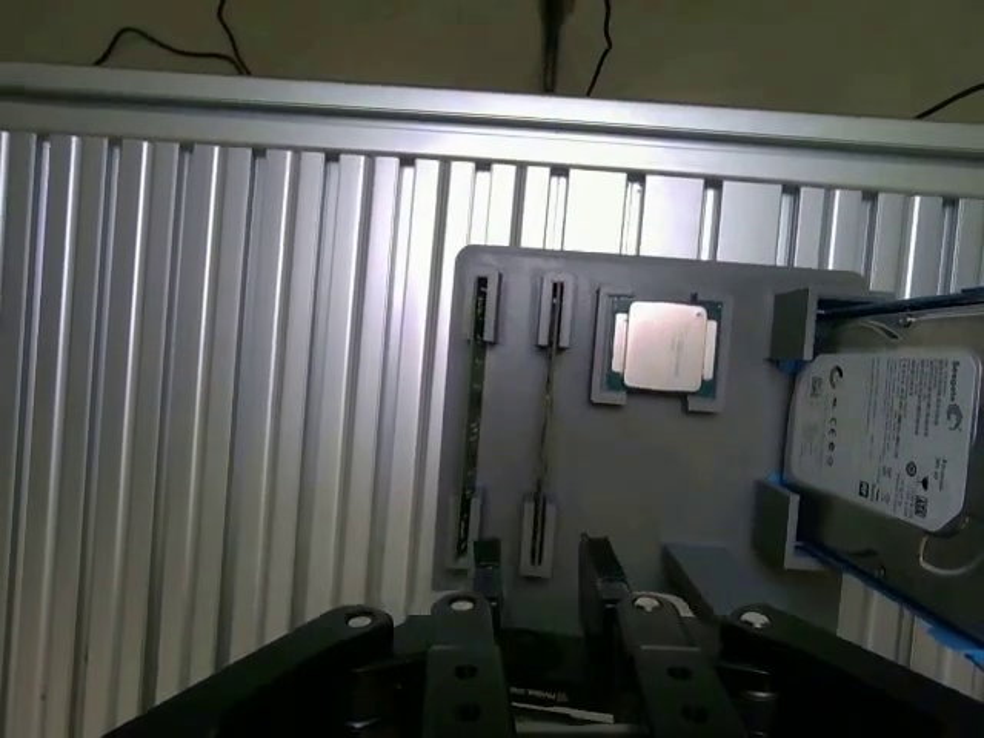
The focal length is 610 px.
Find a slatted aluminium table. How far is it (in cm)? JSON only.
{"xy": [202, 386], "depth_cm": 32.4}
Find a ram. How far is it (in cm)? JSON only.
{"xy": [546, 409], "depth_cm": 30.5}
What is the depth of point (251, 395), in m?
0.323
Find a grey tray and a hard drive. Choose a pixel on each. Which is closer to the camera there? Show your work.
Grey tray: at (644, 492), depth ≈ 30.5 cm
Hard drive: at (884, 438), depth ≈ 22.0 cm
Compare the depths: 22.0 < 30.5
Closer to the camera: hard drive
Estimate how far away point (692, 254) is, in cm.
30.9
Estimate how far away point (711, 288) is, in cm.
30.3
